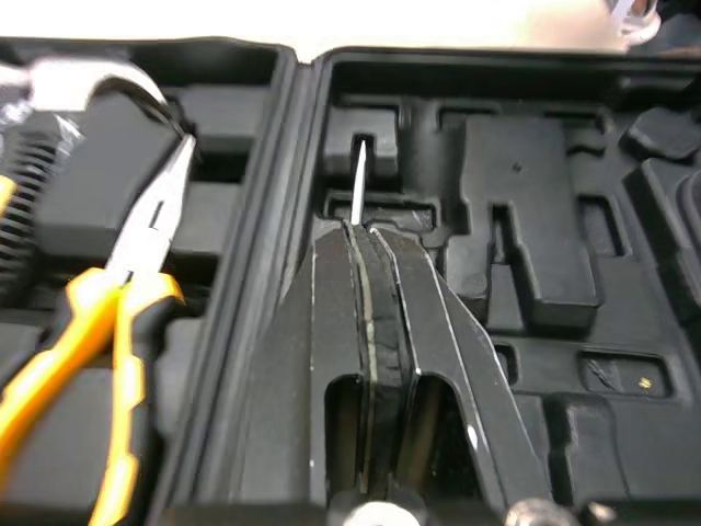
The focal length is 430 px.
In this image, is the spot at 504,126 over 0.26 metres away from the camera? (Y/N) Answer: N
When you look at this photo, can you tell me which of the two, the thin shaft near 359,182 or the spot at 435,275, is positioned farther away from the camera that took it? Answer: The thin shaft near 359,182
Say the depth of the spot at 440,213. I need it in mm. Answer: Roughly 176 millimetres
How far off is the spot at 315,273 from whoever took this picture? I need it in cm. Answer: Roughly 7.0 centimetres
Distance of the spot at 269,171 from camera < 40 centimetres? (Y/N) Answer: Y
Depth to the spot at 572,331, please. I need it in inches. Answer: Roughly 5.6 inches
